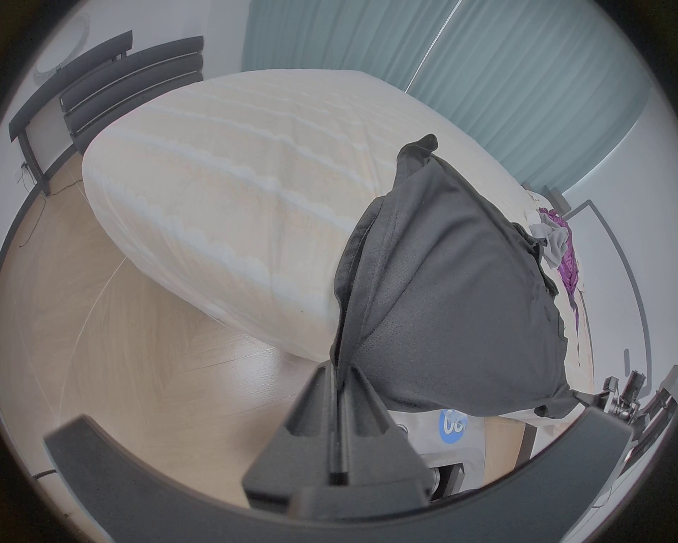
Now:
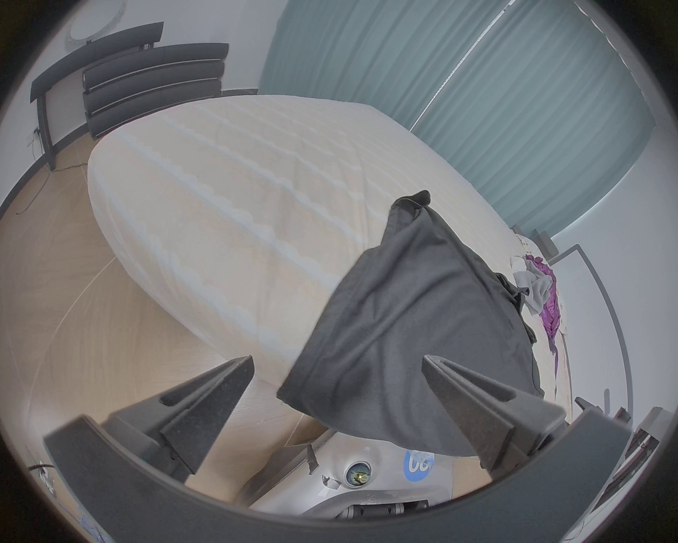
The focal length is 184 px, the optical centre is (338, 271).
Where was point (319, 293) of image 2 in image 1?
[335, 237]
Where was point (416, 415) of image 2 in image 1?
[452, 365]
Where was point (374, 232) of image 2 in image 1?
[384, 178]
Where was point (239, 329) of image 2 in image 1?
[252, 283]
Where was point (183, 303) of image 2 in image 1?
[191, 268]
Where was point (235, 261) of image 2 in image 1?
[241, 213]
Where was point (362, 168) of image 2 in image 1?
[362, 123]
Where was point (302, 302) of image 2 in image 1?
[317, 247]
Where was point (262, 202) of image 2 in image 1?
[263, 157]
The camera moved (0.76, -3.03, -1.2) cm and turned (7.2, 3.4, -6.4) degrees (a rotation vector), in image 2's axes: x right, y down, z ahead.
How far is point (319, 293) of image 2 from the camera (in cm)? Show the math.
Same point in image 1: (335, 237)
Lens distortion: small
Without the rotation = (335, 237) rotated by (-7.2, -3.4, 6.4) degrees = (327, 260)
Parallax in y = 260 - 293 = -33 px
Pixels from centre = 260 - 271 = -11 px
Depth = (focal length * move down - pixels from centre * move ahead) / parallax = (184 * (-3.03) - (-11) * (-1.2)) / (-33) = (-557.52 - 13.2) / (-33) = -570.72 / (-33) = 17.3 cm
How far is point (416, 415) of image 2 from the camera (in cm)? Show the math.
Same point in image 1: (452, 365)
Lens distortion: too large to triangulate
Estimated depth ≈ 14.4 cm
